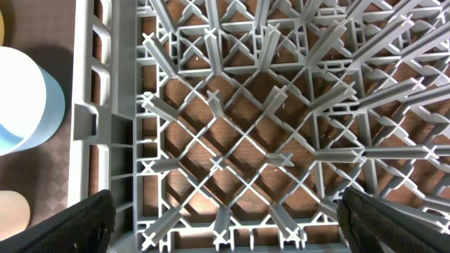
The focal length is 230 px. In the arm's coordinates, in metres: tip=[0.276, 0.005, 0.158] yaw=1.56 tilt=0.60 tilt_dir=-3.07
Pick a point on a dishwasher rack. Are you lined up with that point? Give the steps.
Dishwasher rack: pixel (232, 140)
Going straight down, the gripper lands at: (230, 181)
Gap right in the image ≈ 0.002 m
Gap up in the image ≈ 0.044 m
Image right, in the arm's axes = (cos(yaw), sin(yaw)) = (cos(1.56), sin(1.56)) = (0.011, 1.000)
Image up, in the arm's axes = (-sin(yaw), cos(yaw)) = (-1.000, 0.011)
Move = gap right · image right + gap up · image up = 0.002 · (0.011, 1.000) + 0.044 · (-1.000, 0.011) = (-0.044, 0.002) m
Goal = tip + move = (0.276, 0.005) + (-0.044, 0.002) = (0.232, 0.007) m
Length of the move = √((-0.044)² + 0.002²) = 0.044 m
Lined up (within 0.02 m)? 0.044 ≥ 0.02, so no
